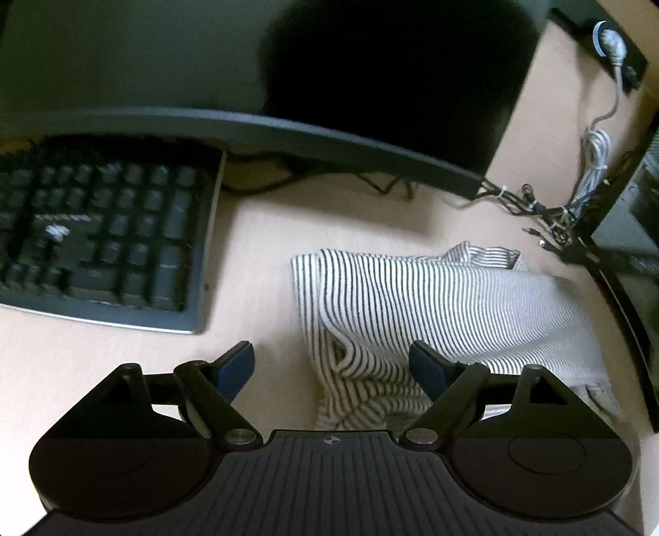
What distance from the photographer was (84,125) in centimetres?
12.3

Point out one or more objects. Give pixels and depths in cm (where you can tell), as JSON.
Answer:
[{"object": "worktop", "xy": [255, 248], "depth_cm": 23.3}, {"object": "striped garment", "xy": [433, 297]}, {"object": "monitor", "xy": [247, 83], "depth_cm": 12.9}, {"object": "keyboard", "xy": [103, 235], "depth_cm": 15.4}]

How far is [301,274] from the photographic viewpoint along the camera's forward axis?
20.7 cm

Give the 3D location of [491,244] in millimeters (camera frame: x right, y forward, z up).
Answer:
(189, 324, 37)

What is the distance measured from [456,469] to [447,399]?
29 millimetres

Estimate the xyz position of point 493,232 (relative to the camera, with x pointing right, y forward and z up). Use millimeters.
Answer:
(200, 337, 53)

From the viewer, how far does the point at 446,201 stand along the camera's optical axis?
0.345m

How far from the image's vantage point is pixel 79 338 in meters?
0.144

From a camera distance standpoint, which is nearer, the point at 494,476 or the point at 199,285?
the point at 494,476

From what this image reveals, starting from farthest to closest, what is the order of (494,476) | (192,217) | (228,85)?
(192,217), (228,85), (494,476)

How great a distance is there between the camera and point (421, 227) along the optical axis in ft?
0.995

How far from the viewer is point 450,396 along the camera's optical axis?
0.259 feet

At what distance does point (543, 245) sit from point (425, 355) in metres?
0.341

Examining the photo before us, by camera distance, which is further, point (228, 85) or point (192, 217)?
point (192, 217)

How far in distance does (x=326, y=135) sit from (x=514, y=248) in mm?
293

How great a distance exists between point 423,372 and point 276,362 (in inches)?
3.46

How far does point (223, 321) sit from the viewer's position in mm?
186

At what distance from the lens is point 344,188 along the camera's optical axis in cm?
31.2
